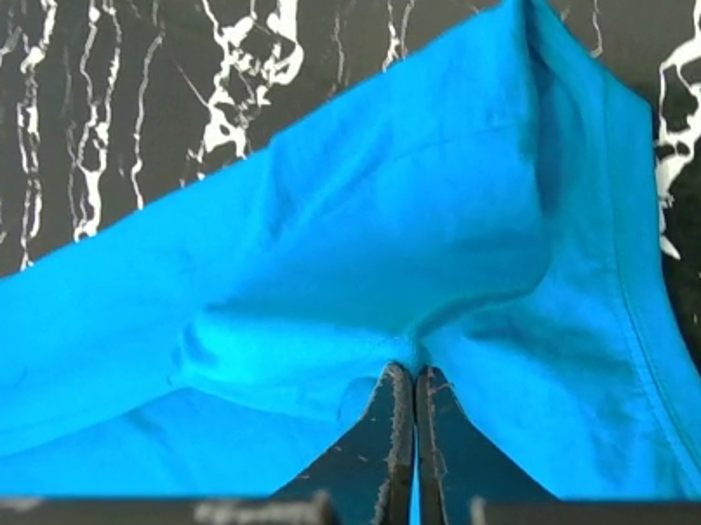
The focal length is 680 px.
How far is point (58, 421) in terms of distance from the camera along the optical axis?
0.420 meters

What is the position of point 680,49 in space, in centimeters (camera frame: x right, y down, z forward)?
(12.3, -7.9, 24.4)

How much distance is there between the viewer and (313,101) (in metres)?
0.333

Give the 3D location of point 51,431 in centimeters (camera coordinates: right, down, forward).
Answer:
(-17.9, 10.2, 42.4)

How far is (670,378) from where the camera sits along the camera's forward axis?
0.236 meters

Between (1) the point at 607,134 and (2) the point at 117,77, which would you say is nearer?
(1) the point at 607,134

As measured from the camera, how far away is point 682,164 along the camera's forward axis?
24.3 centimetres

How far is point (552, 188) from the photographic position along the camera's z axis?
0.853 feet

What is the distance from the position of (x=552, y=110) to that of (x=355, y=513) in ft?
0.726

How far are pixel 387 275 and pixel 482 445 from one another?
197mm

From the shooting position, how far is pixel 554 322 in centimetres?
26.2

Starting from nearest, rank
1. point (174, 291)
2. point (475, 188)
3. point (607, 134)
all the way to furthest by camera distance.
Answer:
point (607, 134) → point (475, 188) → point (174, 291)

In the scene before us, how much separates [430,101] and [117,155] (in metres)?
0.206

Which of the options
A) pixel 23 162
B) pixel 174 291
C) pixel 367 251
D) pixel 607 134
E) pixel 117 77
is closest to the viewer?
pixel 607 134

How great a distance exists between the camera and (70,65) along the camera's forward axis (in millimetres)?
431

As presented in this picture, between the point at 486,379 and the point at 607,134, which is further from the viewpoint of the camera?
the point at 486,379

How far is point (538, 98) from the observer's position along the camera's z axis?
0.261 metres

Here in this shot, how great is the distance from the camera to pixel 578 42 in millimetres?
261

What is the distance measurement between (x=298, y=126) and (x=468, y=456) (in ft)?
0.833

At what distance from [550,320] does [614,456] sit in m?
0.057

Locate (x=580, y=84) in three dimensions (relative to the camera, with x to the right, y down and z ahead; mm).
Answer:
(88, -68, 255)

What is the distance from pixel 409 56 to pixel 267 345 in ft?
0.473

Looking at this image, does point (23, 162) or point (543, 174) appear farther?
point (23, 162)
